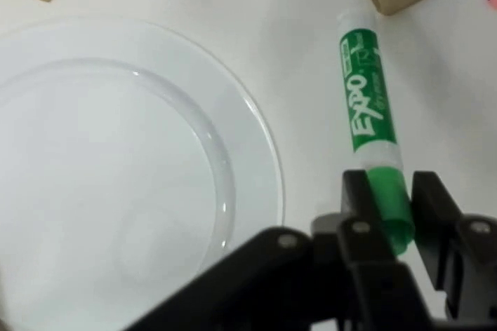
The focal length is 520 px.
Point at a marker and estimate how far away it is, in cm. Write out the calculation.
Position in the image: (369, 105)
Opposite edges: (351, 139), (394, 130)
Span in the image = √((394 − 351)² + (139 − 130)²) = 44 px
Actual span ≈ 1.6 cm
Distance = focal length × actual span / span in the image = 520 × 1.6 / 44 = 18.9 cm
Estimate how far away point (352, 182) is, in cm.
15.8
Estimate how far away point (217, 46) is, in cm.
25.9
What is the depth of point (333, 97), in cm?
26.2
